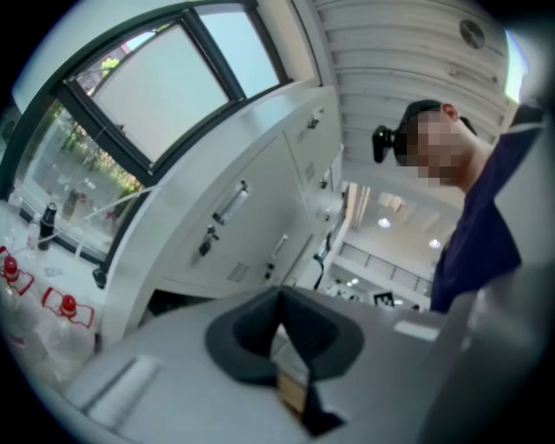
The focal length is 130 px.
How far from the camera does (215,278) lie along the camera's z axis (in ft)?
1.005

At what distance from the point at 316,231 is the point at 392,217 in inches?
229.92

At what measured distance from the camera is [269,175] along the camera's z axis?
32.9 cm

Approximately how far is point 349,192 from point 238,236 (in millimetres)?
5044

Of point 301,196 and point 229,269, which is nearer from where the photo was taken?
point 229,269

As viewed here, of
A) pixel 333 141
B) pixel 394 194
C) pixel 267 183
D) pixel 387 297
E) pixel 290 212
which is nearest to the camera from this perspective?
pixel 387 297

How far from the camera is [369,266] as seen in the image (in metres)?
4.957

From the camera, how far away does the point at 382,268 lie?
4.688 meters

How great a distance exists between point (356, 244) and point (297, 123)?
634.7 cm

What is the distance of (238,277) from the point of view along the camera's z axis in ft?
1.230

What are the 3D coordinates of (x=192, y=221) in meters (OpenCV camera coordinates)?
(-0.160, -0.001, 0.220)

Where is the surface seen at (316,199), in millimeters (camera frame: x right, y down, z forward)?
(184, -112, 615)

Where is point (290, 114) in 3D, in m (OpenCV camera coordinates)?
(0.032, -0.292, 0.297)

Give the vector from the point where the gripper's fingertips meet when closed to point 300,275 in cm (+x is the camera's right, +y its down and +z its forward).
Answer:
(14.5, 31.4, 74.6)

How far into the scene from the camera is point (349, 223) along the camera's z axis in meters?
5.788

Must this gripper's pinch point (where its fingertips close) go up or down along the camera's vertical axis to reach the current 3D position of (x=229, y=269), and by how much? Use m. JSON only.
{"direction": "down", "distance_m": 0.076}

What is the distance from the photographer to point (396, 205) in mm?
3816

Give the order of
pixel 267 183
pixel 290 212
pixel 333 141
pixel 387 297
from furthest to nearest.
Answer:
1. pixel 333 141
2. pixel 290 212
3. pixel 267 183
4. pixel 387 297

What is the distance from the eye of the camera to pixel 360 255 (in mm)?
5275

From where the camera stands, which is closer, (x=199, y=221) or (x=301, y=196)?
(x=199, y=221)

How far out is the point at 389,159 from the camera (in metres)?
1.287

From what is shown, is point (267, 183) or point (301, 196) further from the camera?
point (301, 196)

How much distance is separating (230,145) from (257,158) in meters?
0.099

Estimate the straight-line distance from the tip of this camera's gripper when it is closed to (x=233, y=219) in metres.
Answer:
0.222

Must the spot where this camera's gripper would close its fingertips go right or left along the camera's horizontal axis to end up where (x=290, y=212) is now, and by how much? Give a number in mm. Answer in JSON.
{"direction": "right", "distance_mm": 39}

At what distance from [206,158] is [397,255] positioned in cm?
700.7

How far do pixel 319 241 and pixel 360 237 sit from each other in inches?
226.77
